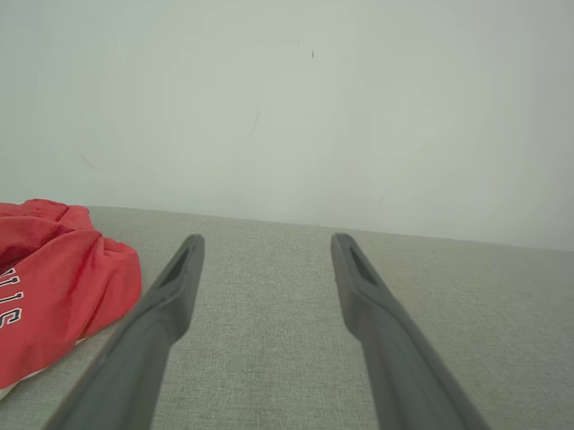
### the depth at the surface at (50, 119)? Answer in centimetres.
56.4 centimetres

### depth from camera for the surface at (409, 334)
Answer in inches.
2.8 inches

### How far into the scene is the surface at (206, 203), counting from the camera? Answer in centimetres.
64.5 centimetres

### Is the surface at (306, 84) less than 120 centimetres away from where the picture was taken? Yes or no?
yes

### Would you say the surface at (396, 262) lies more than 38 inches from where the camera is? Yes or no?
no

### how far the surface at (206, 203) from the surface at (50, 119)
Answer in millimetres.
332 millimetres

